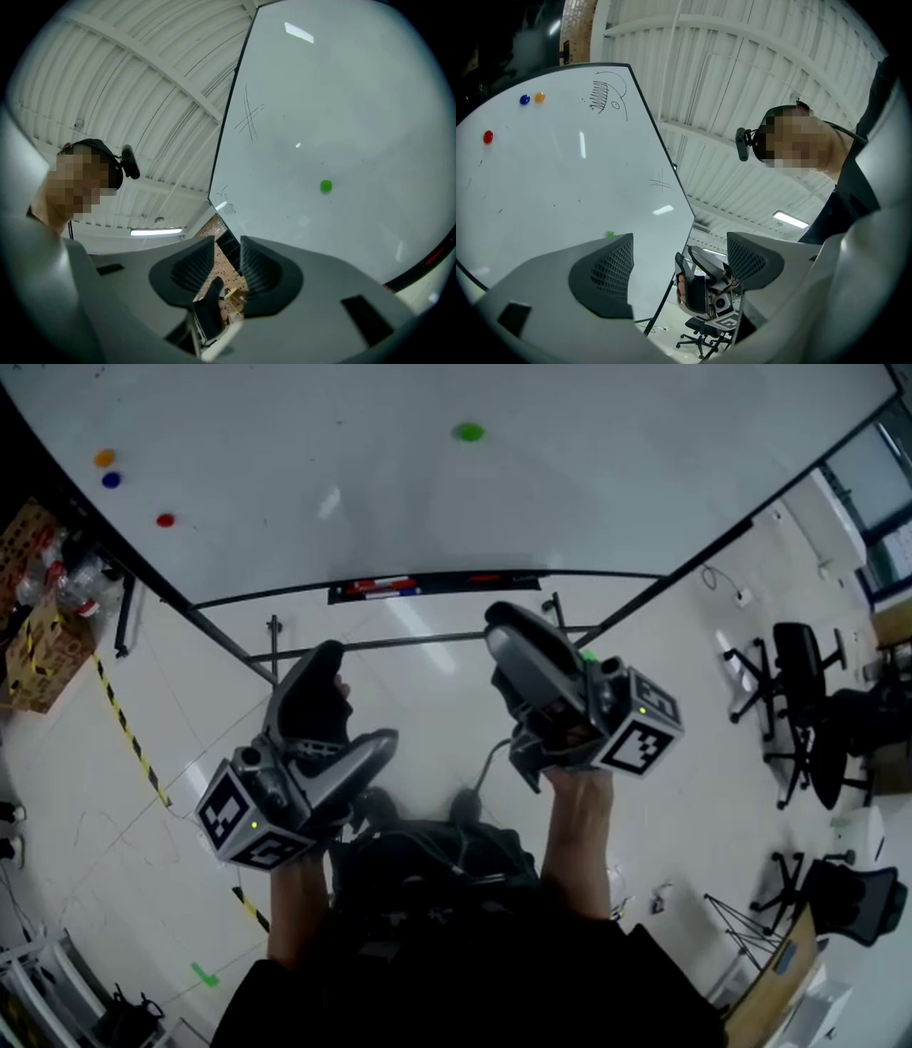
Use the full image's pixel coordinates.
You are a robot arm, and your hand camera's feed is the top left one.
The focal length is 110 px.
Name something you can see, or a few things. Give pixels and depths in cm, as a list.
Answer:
- green magnet [325,185]: 22.1 cm

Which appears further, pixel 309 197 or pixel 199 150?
pixel 199 150

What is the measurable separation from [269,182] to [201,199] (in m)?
2.332

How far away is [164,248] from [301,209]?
1.144ft

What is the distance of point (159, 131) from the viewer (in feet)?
4.137

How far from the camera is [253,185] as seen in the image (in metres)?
0.428

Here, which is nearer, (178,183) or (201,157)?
(178,183)

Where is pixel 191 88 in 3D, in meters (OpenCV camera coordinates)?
(-0.439, -1.134, 1.016)

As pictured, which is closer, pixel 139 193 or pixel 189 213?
pixel 139 193

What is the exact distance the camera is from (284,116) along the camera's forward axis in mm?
268

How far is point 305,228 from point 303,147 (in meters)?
0.242

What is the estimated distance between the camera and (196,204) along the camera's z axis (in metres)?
2.790

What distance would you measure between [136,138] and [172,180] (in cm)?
97.2

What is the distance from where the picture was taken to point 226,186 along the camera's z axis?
58.7cm

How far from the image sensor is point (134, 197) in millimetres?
1583

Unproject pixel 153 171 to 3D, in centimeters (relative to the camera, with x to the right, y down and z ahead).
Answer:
(-124.4, -16.6, 160.3)

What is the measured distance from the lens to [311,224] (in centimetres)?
26.3

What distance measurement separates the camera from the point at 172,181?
1.933 m
